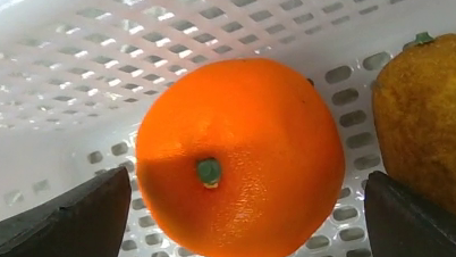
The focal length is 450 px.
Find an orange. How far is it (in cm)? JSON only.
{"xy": [239, 148], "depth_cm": 13.2}
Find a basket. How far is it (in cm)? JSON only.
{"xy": [30, 60], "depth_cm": 13.2}
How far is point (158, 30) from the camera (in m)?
0.134
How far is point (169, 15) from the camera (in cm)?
12.7
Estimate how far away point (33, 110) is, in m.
0.173
